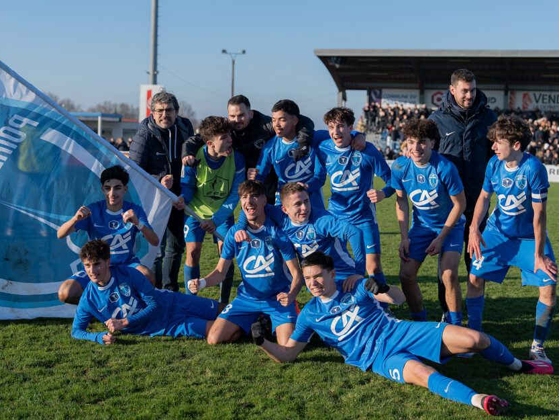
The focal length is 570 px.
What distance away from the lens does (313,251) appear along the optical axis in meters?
5.11

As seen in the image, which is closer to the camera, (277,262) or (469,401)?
(469,401)

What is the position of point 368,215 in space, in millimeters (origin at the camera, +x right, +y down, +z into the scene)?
(855, 52, 5453)

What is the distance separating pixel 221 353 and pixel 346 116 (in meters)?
2.41

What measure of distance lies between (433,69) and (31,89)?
36.4 metres

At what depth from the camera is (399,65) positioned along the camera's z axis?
38.1m

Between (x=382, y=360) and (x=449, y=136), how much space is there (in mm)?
2603

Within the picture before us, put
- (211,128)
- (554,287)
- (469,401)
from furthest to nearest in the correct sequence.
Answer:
(211,128)
(554,287)
(469,401)

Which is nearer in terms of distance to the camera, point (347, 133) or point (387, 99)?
point (347, 133)

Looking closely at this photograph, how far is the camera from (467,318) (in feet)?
19.7

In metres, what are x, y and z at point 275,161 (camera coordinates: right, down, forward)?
(-0.04, -0.49, 5.75)

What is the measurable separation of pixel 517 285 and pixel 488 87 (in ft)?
118

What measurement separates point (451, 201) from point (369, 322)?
156cm

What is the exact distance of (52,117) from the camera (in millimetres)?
5751

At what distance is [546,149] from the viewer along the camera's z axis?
1253 inches

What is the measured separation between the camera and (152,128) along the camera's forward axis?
6193 millimetres

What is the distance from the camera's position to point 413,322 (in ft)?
13.6

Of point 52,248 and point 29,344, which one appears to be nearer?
point 29,344

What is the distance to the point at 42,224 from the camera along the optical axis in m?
5.81

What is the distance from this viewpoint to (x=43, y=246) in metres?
5.82

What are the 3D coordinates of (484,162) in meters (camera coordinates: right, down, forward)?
(2.09, -0.48, 5.73)

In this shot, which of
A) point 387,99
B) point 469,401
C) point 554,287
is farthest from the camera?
point 387,99

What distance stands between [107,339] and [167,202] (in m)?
1.65
